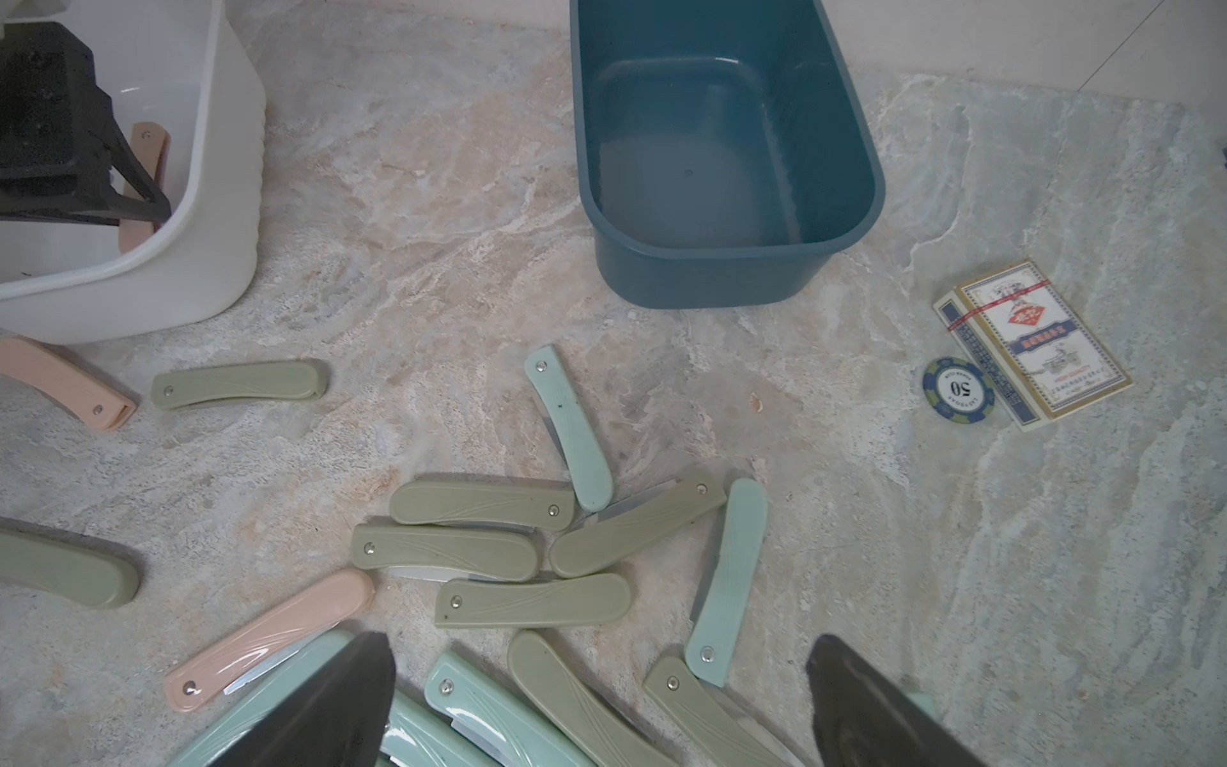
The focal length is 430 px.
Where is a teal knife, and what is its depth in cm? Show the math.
Position in the image: (569, 427)
Endpoints: (536, 350), (604, 507)
Size in pixels = sqrt((604 - 536)^2 + (507 - 350)^2) = 171 px
Actual size ≈ 9.8 cm
Distance from the camera = focal length * actual size / size in pixels = 430 * 9.8 / 171 = 24.6 cm
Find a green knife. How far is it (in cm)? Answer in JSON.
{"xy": [572, 707], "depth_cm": 20.3}
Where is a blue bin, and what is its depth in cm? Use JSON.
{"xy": [730, 171], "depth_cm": 32.1}
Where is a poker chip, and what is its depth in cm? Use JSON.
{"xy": [960, 395], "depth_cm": 26.1}
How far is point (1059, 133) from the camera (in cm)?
33.7
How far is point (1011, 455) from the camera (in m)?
0.25
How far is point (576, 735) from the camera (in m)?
0.20
